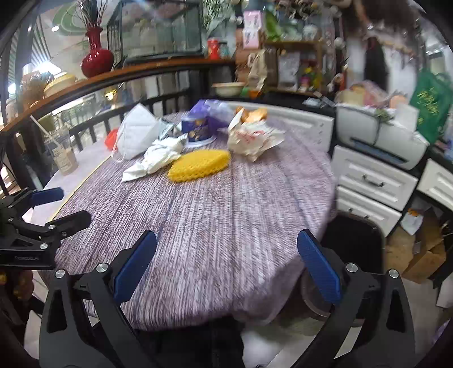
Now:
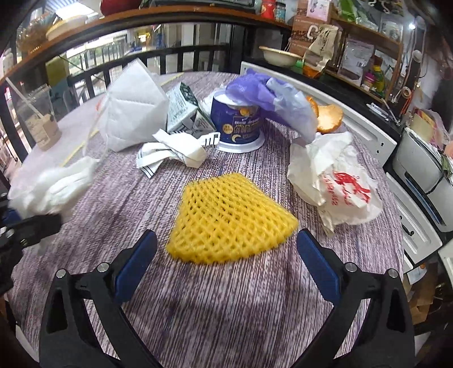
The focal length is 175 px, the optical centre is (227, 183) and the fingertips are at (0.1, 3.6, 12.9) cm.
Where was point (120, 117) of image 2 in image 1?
[131, 136]
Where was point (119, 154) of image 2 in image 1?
[131, 161]
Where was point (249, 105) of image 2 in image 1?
[200, 118]
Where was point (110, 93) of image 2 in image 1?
[125, 124]
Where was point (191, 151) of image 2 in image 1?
[174, 144]
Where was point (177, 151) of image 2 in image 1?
[166, 147]
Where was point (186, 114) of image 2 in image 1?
[168, 129]
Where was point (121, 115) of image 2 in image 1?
[132, 135]
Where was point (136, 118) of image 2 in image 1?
[142, 135]
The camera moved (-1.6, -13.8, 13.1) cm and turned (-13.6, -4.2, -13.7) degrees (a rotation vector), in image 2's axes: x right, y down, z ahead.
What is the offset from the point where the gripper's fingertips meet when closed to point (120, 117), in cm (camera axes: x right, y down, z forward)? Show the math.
Same point in image 1: (131, 136)
Lens distortion: too large to triangulate
Depth ≈ 17.0 cm
Right of the camera ≈ -12.9 cm
Down from the camera ≈ -8.0 cm
Offset = (right, down, depth) − fingertips = (-12.9, -8.0, 17.0) − (0.1, 3.6, 12.9) = (-13.0, -11.6, 4.1) cm
Would closing now pinch that exact spot? no
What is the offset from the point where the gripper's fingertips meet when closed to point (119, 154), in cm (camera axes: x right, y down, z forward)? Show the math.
Same point in image 1: (131, 161)
Lens distortion: too large to triangulate
Depth ≈ 20.3 cm
Right of the camera ≈ -14.7 cm
Down from the camera ≈ -3.9 cm
Offset = (right, down, depth) − fingertips = (-14.7, -3.9, 20.3) − (0.1, 3.6, 12.9) = (-14.8, -7.5, 7.4) cm
Would closing now pinch that exact spot? no
